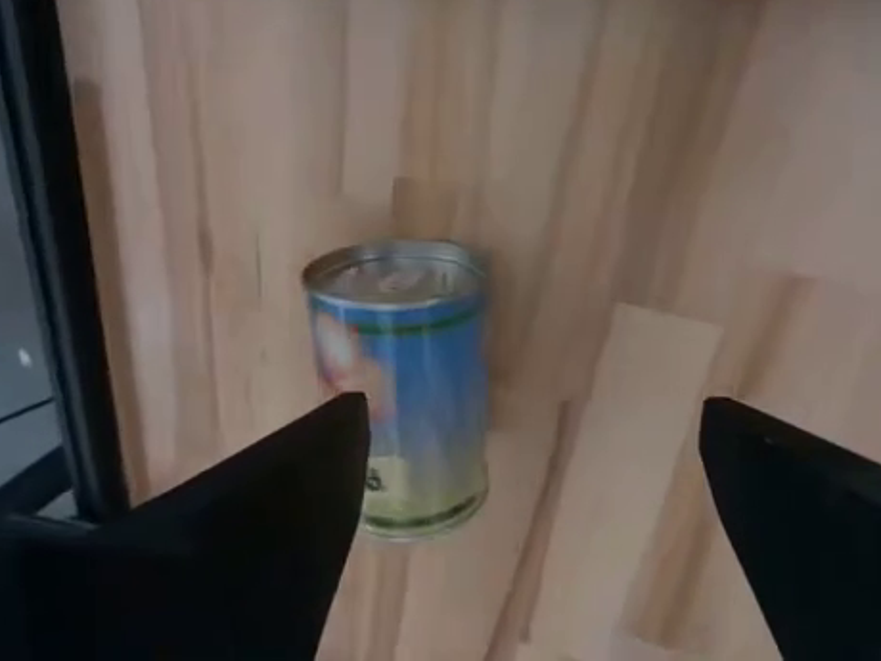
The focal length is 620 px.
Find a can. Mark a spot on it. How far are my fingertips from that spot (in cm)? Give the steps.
Where the fingertips would meet: at (550, 430), depth ~ 11.0 cm
Can: at (397, 290), depth ~ 19.8 cm
Ahead = object depth - fingertip depth = 19.8 - 11.0 = 8.8 cm
Right of the fingertips ~ -4.0 cm
Down from the fingertips ~ -2.9 cm
Distance = sqrt(ahead**2 + right**2 + down**2) = sqrt(8.8**2 + (-4.0)**2 + (-2.9)**2) = 10.1 cm
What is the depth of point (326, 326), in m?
0.190
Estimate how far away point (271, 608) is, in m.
0.068
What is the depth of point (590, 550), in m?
0.291
